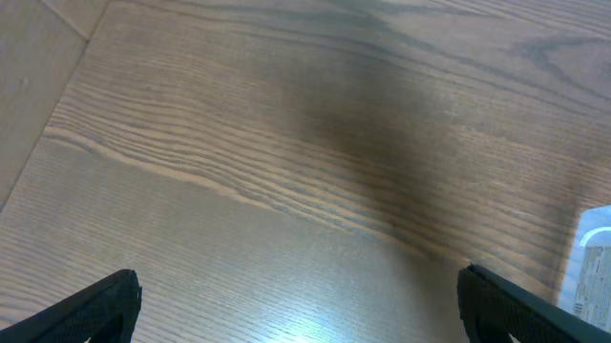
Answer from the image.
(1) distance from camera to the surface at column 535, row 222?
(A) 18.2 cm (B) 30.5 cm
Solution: (B) 30.5 cm
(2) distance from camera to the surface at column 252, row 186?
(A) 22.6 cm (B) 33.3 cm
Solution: (B) 33.3 cm
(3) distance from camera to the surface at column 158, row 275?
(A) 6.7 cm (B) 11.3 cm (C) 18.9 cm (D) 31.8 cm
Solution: (D) 31.8 cm
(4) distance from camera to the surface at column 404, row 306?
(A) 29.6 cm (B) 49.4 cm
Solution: (A) 29.6 cm
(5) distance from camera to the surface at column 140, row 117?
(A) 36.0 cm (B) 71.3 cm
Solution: (A) 36.0 cm
